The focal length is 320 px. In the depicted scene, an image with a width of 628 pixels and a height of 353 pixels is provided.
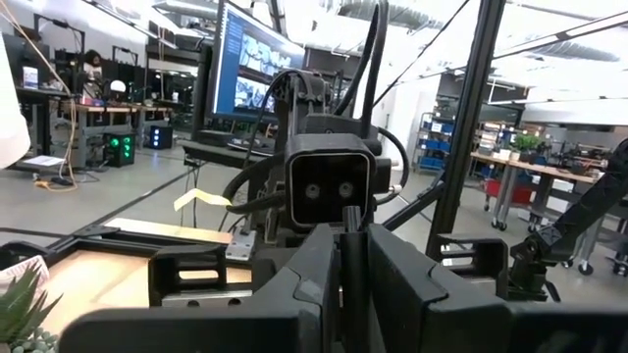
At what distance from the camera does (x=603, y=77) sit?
177.56 inches

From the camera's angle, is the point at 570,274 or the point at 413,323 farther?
the point at 570,274

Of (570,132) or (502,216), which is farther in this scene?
(570,132)

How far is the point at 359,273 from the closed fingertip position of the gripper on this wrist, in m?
0.015

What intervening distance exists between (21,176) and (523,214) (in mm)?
6682

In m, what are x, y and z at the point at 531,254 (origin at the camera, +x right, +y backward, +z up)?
(0.476, -0.697, -0.166)

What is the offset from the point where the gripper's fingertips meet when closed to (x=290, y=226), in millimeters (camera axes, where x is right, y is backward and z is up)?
(-25, -77, -8)

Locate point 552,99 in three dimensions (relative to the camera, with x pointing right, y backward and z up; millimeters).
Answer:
(3764, -5003, 1279)

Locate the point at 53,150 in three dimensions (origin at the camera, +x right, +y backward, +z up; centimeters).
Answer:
(-333.7, -398.2, 37.1)

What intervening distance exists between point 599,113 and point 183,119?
21.569ft

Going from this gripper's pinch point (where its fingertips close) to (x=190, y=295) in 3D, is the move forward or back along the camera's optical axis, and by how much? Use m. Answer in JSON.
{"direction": "forward", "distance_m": 0.052}

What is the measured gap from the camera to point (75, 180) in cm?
365.4

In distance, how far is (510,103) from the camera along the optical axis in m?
5.213

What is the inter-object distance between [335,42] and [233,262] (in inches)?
206.78

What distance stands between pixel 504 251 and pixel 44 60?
4.881 m

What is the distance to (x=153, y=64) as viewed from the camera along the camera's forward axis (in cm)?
539.8

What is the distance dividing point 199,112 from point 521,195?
445.7 centimetres

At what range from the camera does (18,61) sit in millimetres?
3483

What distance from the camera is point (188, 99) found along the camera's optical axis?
18.265 ft

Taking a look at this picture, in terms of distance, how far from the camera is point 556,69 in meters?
4.794

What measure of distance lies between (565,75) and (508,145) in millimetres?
1339

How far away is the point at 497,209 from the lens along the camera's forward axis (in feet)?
14.036

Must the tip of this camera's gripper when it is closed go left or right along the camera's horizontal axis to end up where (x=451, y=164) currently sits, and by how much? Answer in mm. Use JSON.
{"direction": "right", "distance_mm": 263}

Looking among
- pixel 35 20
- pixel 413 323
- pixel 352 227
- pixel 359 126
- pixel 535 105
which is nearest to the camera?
pixel 413 323

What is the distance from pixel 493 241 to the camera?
0.558ft

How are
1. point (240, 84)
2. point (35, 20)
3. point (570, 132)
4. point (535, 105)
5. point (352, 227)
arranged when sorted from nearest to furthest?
point (352, 227) → point (240, 84) → point (35, 20) → point (570, 132) → point (535, 105)

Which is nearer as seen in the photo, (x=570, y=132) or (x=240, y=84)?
(x=240, y=84)
